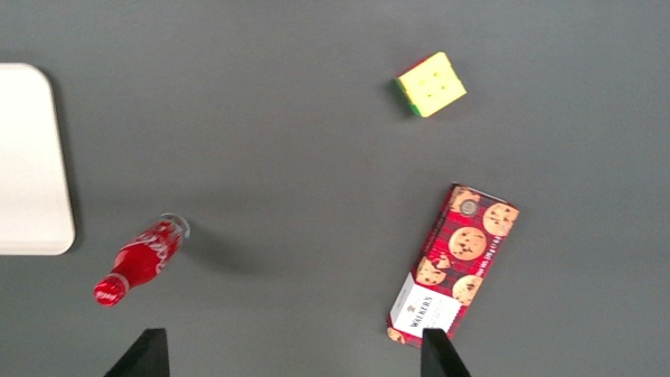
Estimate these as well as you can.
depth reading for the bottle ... 498mm
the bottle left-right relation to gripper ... left
